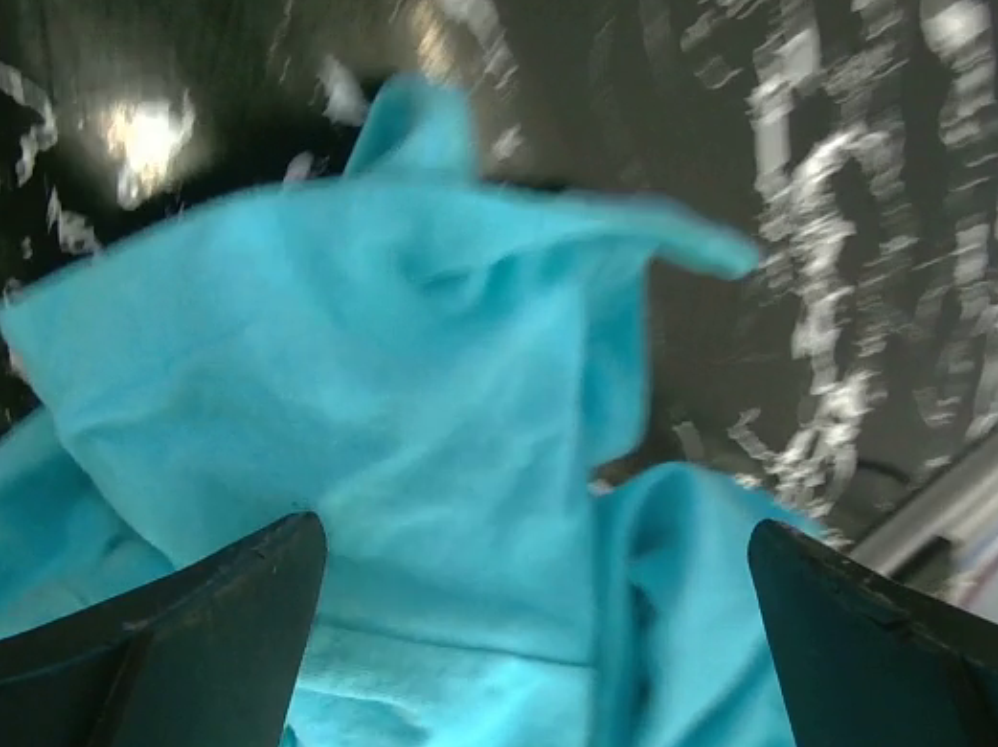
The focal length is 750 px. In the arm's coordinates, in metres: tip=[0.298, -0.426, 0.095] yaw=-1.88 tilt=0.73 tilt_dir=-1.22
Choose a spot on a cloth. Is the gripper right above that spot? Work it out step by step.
Cloth: pixel (393, 347)
Where the gripper would land: (489, 498)
Gap right in the picture ≈ -0.014 m
Gap up in the picture ≈ 0.032 m
Picture right, in the arm's axes = (cos(yaw), sin(yaw)) = (cos(-1.88), sin(-1.88)) = (-0.304, -0.953)
Picture up, in the arm's axes = (-sin(yaw), cos(yaw)) = (0.953, -0.304)
Move = gap right * picture right + gap up * picture up = -0.014 * (-0.304, -0.953) + 0.032 * (0.953, -0.304) = (0.035, 0.004) m
Target = tip + move = (0.298, -0.426) + (0.035, 0.004) = (0.333, -0.422) m
Distance to move = sqrt(0.035^2 + 0.004^2) = 0.035 m
Lined up (within 0.02 m)? 0.035 >= 0.02, so no
